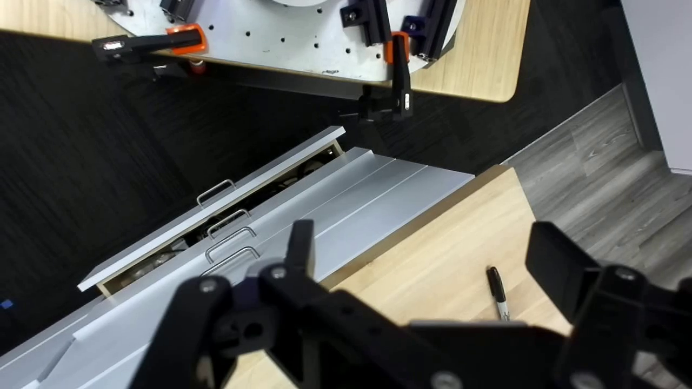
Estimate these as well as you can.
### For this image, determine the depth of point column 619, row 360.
7.5 cm

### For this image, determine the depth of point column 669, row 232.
183.0 cm

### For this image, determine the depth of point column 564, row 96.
153.6 cm

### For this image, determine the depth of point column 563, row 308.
13.4 cm

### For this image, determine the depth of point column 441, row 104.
139.7 cm

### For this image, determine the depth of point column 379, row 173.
79.4 cm

